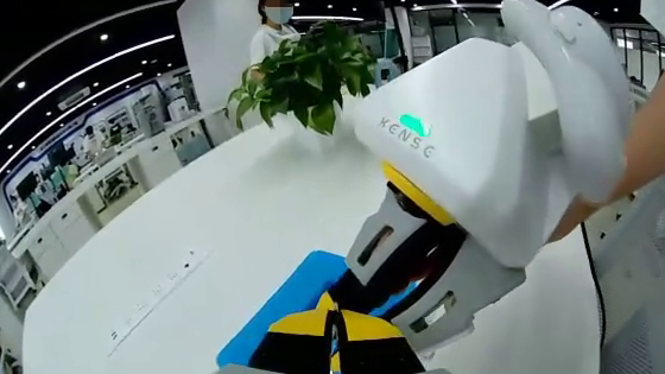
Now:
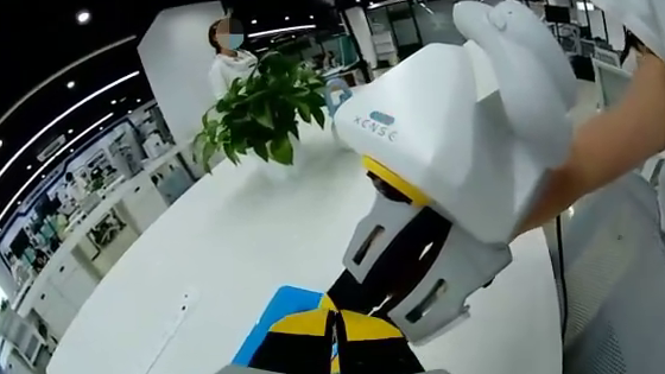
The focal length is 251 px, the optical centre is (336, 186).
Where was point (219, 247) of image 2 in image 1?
[238, 207]
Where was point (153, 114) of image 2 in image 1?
[182, 81]
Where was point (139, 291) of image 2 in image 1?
[140, 243]
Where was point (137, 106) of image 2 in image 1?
[167, 70]
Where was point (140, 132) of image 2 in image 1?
[166, 96]
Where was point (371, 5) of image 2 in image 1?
[414, 7]
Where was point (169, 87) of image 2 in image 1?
[203, 54]
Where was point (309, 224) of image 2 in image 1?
[343, 196]
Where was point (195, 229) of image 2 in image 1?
[213, 188]
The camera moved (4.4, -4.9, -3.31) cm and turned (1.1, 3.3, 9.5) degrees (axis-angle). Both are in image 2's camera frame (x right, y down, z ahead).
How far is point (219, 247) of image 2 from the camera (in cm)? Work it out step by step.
Same point in image 1: (238, 207)
Lens distortion: too large to triangulate
Depth by eye ≈ 51.8 cm
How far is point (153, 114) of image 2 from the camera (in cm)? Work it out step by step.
Same point in image 1: (182, 81)
Lens distortion: too large to triangulate
Depth by eye ≈ 367.9 cm
